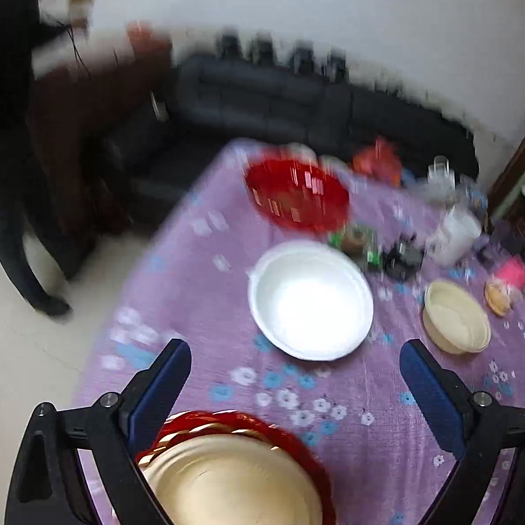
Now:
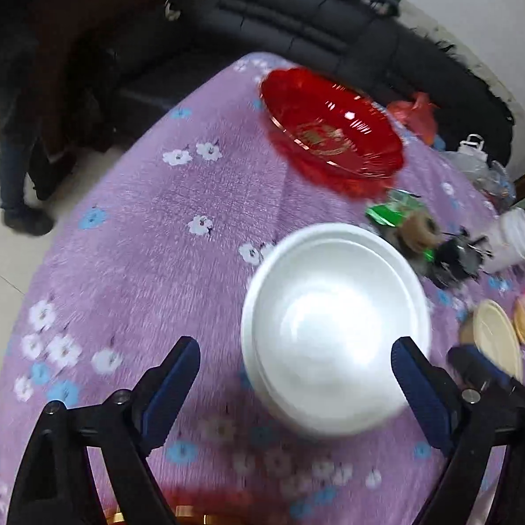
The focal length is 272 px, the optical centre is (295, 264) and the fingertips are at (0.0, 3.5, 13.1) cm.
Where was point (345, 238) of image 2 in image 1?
[305, 254]
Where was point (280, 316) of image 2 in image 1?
[272, 306]
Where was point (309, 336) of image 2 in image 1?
[293, 318]
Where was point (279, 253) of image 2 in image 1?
[264, 268]
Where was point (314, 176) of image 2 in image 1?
[289, 227]
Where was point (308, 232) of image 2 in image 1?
[280, 252]
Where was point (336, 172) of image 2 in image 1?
[300, 221]
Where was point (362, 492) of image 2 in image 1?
[359, 428]
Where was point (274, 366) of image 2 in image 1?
[272, 335]
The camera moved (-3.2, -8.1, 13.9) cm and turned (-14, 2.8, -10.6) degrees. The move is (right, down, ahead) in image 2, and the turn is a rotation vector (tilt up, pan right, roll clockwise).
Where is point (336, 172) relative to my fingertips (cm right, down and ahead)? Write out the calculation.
Same point in image 1: (300, 221)
Lens distortion: small
Corrected for the turn = (300, 221) rotated by (14, -2.8, 10.6) degrees = (301, 150)
Shift in x = 301 − 336 = -35 px
Pixels from centre = 301 − 295 = 6 px
Depth = (focal length × move right − pixels from centre × move ahead) ÷ shift = (272 × (-3.2) − 6 × 13.9) ÷ (-35) = (-870.4 − 83.4) ÷ (-35) = -953.8 ÷ (-35) = 27.3 cm
Right of the camera ≈ 4.2 cm
Down from the camera ≈ -9.7 cm
Offset = (right, down, depth) − fingertips = (4.2, -9.7, 27.3) − (0.0, 3.5, 13.1) = (4.2, -13.2, 14.2) cm
Would the fingertips close on that exact spot? no
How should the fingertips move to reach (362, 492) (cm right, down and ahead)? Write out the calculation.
Same point in image 1: (359, 428)
Lens distortion: too large to triangulate
Estimated depth ≈ 18.5 cm
Right of the camera ≈ 6.3 cm
Down from the camera ≈ 21.6 cm
Offset = (right, down, depth) − fingertips = (6.3, 21.6, 18.5) − (0.0, 3.5, 13.1) = (6.3, 18.1, 5.4) cm
Would the fingertips close on that exact spot? no
